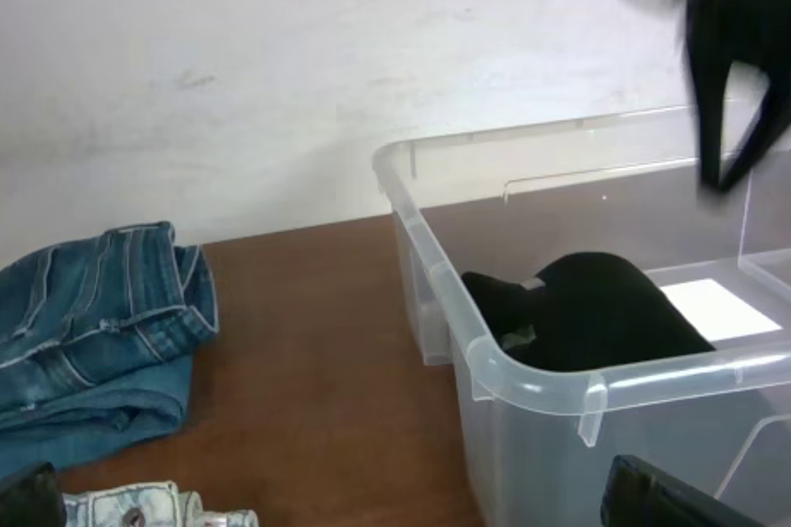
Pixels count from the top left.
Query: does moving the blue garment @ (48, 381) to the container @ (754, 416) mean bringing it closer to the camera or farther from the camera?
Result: closer
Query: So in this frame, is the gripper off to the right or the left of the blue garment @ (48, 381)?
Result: right
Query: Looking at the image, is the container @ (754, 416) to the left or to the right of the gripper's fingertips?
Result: right
